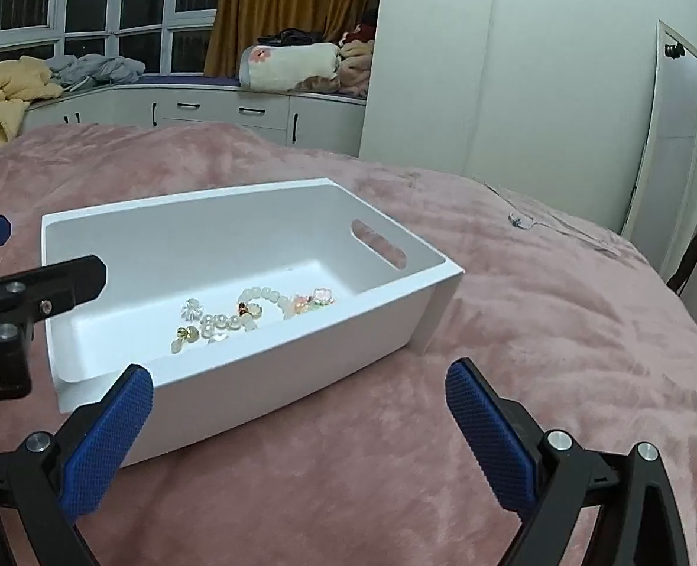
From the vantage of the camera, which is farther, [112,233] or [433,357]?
[433,357]

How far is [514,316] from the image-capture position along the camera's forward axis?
0.39m

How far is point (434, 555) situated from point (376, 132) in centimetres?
125.0

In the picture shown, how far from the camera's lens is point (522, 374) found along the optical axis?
318mm

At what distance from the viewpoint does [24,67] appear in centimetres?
91.7

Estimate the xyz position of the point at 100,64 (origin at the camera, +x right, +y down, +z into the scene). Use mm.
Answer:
(-1316, -1190, 1359)

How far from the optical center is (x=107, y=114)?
1.51m

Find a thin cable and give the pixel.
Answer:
(528, 222)

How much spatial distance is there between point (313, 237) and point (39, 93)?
163.6cm

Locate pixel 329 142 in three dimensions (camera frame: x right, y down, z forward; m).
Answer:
(-0.076, -0.633, 1.558)

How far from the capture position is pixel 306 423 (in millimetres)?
247

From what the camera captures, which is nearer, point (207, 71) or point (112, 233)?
point (112, 233)

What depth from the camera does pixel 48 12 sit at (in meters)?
1.19

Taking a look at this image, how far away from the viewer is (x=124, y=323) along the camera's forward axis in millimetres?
274

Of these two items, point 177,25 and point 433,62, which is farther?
point 177,25

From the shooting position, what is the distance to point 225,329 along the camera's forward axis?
0.30m

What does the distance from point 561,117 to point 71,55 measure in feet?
8.67

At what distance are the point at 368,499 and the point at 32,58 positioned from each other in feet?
6.79
